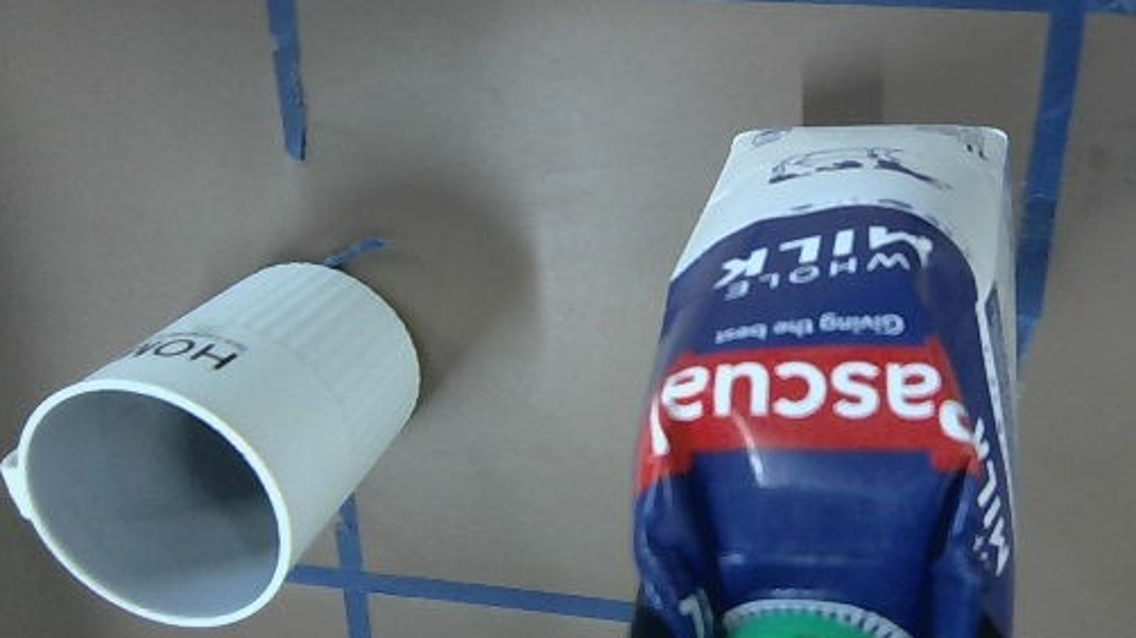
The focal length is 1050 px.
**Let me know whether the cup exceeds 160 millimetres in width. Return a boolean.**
False

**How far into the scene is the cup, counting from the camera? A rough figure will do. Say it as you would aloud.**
Three hundred fifty-three millimetres.

